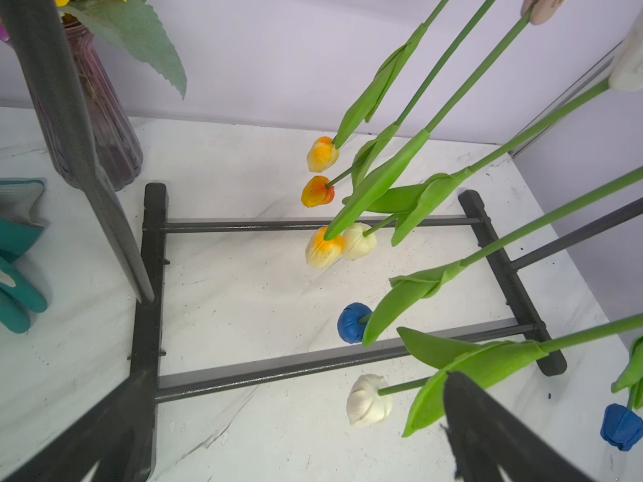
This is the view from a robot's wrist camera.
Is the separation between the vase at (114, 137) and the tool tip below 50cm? yes
